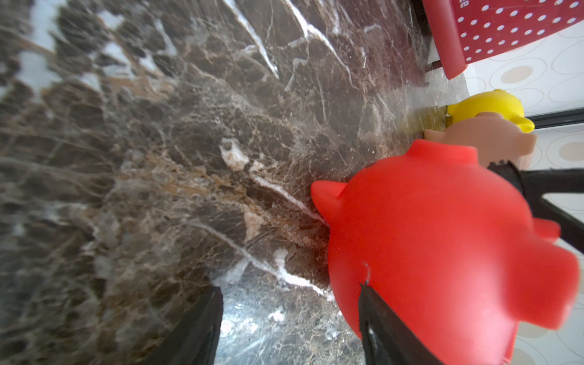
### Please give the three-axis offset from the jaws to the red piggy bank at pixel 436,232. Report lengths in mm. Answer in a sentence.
You'd move 61 mm to the right, 32 mm up and 5 mm forward.

